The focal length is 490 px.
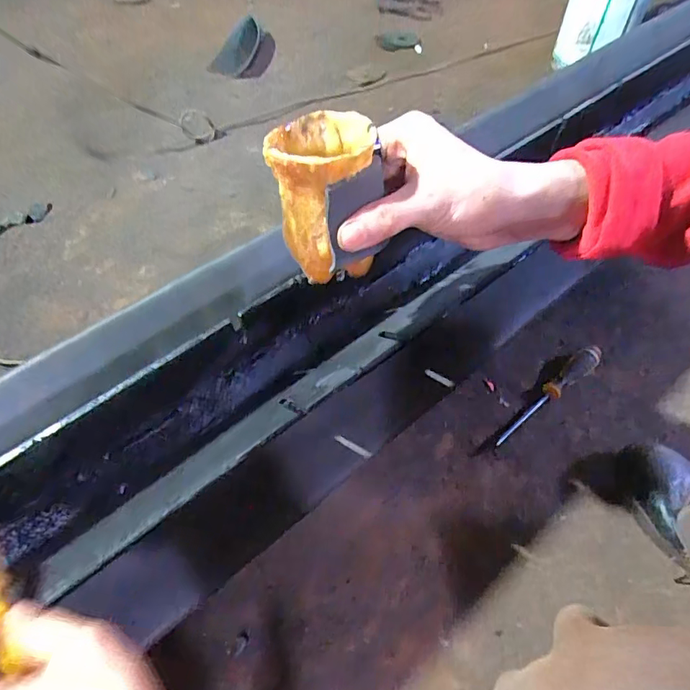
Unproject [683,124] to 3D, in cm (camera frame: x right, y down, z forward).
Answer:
(43.4, -28.3, 62.3)

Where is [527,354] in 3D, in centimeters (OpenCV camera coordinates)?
(27.0, 1.4, 71.8)

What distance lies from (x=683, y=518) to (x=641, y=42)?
595mm

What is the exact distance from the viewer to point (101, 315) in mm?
778

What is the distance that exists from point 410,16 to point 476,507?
3.850ft

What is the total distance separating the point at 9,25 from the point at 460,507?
164.9 centimetres

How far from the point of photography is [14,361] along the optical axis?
2.359 ft

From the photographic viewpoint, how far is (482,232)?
29.5 cm

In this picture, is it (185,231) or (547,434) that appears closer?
(547,434)

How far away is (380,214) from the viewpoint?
0.851ft

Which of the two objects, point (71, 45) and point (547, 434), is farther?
point (71, 45)

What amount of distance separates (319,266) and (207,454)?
0.514 ft

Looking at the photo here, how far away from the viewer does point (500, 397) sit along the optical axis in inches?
27.06

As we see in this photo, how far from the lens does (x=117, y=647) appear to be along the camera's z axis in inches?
8.84

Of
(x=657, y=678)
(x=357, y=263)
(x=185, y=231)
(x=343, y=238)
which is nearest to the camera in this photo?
(x=657, y=678)

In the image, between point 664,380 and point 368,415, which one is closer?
point 368,415

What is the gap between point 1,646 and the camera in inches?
9.22

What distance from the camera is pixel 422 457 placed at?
637mm

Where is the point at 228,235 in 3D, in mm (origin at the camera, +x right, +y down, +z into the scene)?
(-207, -195, 863)

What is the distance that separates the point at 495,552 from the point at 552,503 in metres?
0.100

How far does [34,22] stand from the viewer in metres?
1.297

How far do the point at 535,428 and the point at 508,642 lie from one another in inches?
10.36

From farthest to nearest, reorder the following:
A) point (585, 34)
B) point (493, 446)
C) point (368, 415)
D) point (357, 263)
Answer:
point (585, 34), point (493, 446), point (368, 415), point (357, 263)
